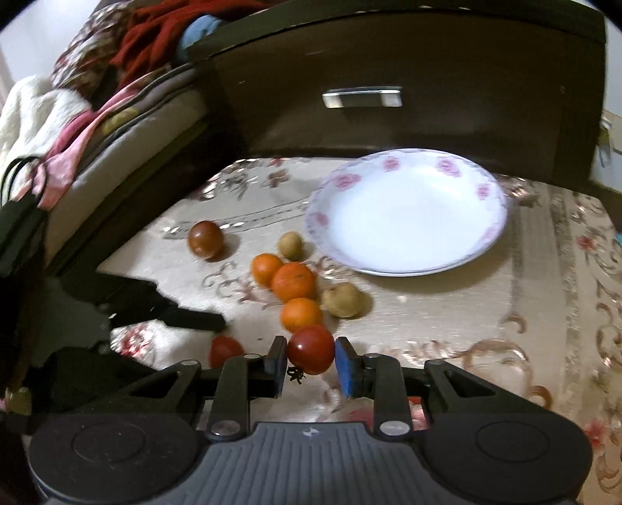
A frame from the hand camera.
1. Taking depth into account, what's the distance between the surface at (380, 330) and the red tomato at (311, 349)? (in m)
Around 0.083 meters.
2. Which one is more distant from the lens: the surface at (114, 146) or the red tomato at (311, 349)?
Looks like the surface at (114, 146).
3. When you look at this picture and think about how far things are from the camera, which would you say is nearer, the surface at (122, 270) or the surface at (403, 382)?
It looks like the surface at (403, 382) is nearer.
